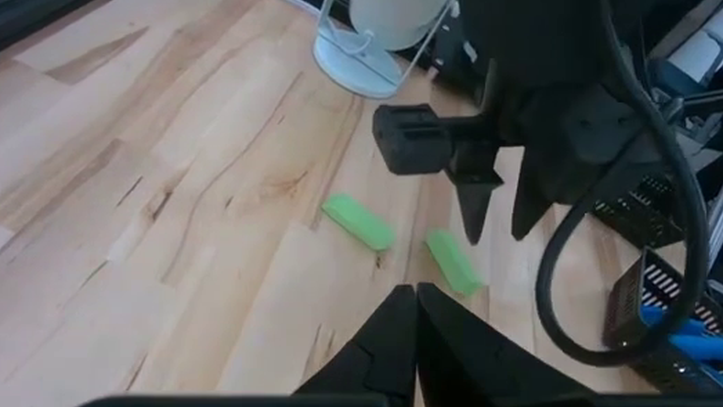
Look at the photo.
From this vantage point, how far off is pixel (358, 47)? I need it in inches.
19.6
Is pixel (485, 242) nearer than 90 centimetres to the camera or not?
Yes.
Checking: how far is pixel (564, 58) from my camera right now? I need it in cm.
16.5
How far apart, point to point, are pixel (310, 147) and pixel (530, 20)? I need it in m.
0.254
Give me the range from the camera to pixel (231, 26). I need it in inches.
17.8
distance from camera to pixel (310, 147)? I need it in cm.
39.2
